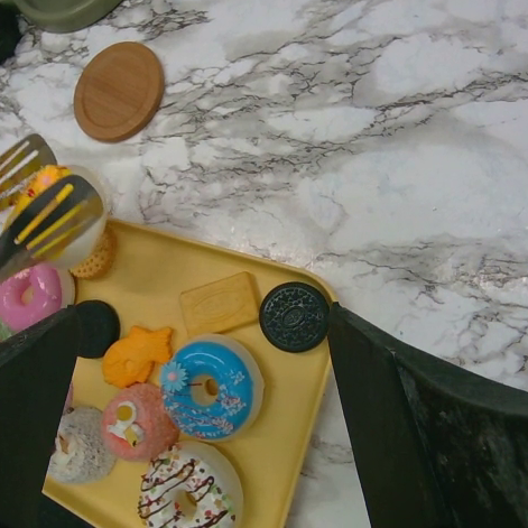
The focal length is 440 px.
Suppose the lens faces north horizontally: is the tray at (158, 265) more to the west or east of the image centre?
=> west
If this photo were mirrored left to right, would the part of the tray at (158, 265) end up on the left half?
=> no
